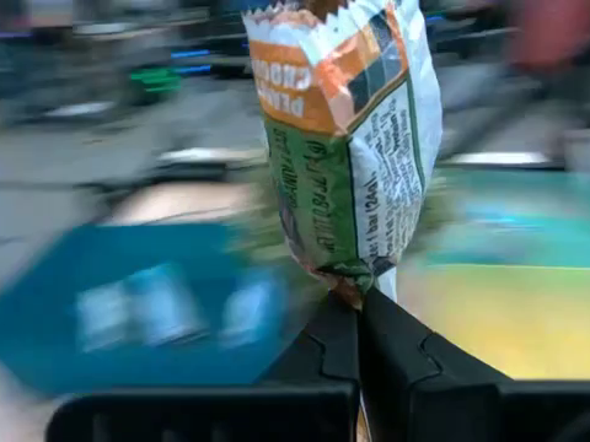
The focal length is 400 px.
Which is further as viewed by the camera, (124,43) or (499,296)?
(124,43)

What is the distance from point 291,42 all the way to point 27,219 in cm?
282.7

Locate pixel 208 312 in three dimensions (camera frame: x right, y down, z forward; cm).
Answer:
(-9.1, 9.7, 42.5)

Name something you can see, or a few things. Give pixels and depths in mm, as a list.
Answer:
- bar (346,136): 70 mm

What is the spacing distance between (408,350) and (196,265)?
1.400ft

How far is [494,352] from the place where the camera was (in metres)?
0.359

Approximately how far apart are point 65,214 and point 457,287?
2.556 metres

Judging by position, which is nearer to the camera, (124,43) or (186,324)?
(186,324)

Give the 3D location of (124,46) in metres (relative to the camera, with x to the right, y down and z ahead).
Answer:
(-1.561, -1.609, 3.720)

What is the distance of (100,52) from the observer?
3.682 meters

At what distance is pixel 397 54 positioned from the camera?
75 millimetres

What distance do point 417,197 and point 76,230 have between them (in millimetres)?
457

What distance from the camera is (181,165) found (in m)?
0.791

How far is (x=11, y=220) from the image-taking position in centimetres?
240.2

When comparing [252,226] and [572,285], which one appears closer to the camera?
[252,226]

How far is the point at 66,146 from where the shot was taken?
335.9cm

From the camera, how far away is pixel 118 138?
3491 mm

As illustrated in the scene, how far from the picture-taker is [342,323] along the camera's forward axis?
0.259 feet
